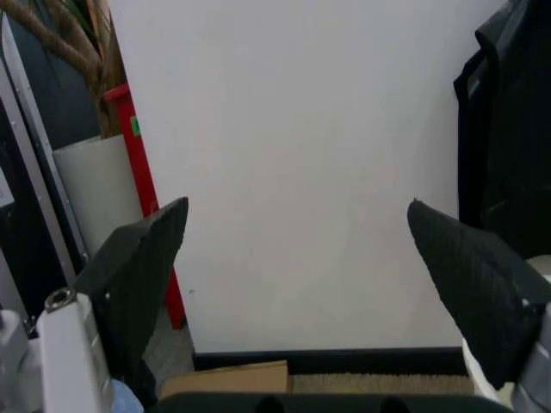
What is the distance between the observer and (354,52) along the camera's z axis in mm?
484

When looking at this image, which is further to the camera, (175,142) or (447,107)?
(175,142)

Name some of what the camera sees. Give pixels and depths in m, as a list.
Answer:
- wall (297, 249): 0.606 m

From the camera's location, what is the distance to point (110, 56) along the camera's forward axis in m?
0.95

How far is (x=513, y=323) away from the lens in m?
0.07

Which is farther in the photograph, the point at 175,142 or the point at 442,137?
the point at 175,142

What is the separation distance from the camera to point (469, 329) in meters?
0.09

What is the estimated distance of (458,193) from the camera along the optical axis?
1.645ft

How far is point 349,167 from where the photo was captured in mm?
538

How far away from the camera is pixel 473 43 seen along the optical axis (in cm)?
44.8

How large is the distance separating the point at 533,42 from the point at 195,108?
55.9 centimetres

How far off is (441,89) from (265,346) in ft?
1.83

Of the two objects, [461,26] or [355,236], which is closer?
[461,26]

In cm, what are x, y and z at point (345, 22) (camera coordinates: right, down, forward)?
(12.0, -23.9, 47.5)

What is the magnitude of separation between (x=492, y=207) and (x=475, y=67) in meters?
0.17

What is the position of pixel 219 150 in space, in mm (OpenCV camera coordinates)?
(-115, -92, 581)

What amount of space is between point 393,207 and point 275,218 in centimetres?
23.5

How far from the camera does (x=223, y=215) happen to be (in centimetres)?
61.9
